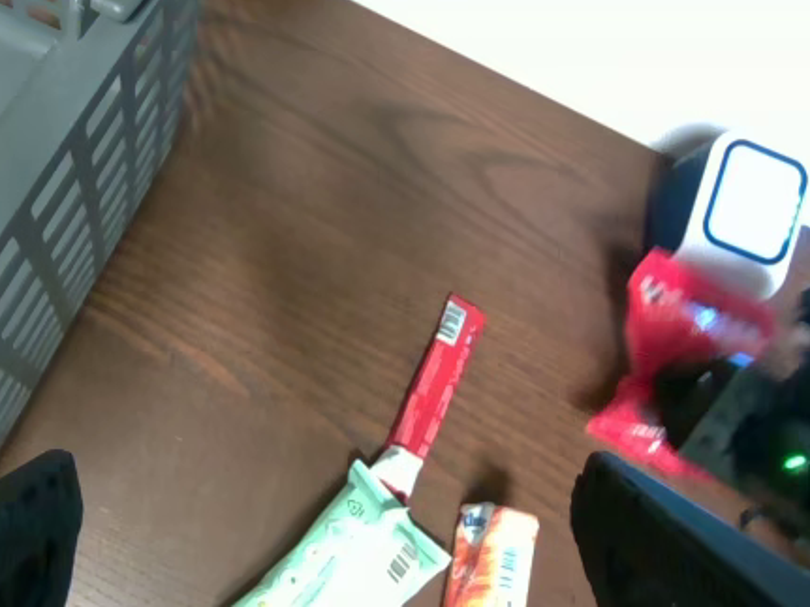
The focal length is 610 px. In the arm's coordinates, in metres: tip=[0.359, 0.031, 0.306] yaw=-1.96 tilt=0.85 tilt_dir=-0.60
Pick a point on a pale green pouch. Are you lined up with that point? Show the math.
Pale green pouch: pixel (365, 559)
Spot straight below the gripper: (203, 498)
Gap right in the image ≈ 0.097 m
Gap up in the image ≈ -0.034 m
Image right, in the arm's axes = (cos(yaw), sin(yaw)) = (cos(-1.96), sin(-1.96)) = (-0.379, -0.925)
Image up, in the arm's axes = (-sin(yaw), cos(yaw)) = (0.925, -0.379)
Move = gap right * image right + gap up * image up = 0.097 * (-0.379, -0.925) + (-0.034) * (0.925, -0.379) = (-0.068, -0.077) m
Target = tip + move = (0.359, 0.031) + (-0.068, -0.077) = (0.291, -0.046) m
Length of the move = sqrt((-0.068)^2 + (-0.077)^2) = 0.103 m
Lined up (within 0.02 m)? 0.103 >= 0.02, so no
